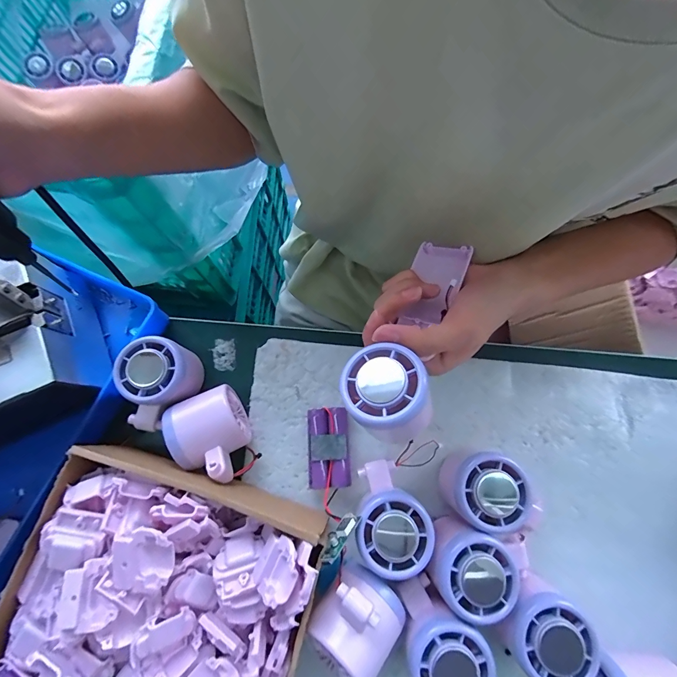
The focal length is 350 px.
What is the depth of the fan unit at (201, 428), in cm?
29.1
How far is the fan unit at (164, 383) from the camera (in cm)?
30.5
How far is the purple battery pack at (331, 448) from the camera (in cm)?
30.5
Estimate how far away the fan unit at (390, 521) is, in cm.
27.3
